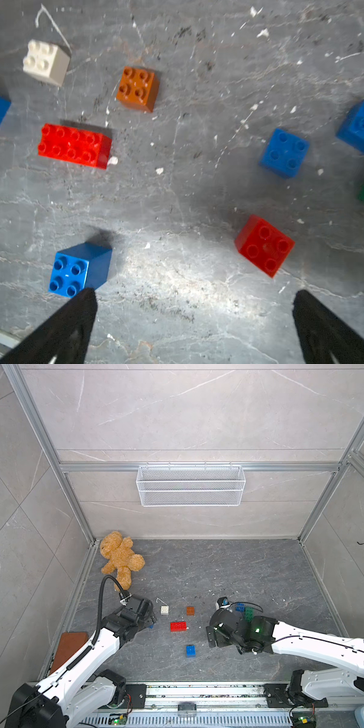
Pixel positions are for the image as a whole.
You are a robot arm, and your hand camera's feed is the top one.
Camera distance of the long red brick at (x=74, y=145)? Tell me briefly.
Approximately 0.201 m.

How long do you think the long red brick at (x=74, y=145) is? Tell me briefly.
About 0.067 m.

How much distance separates the camera from the red square brick at (x=264, y=245)? Tell me briefly.
Close to 0.157 m.

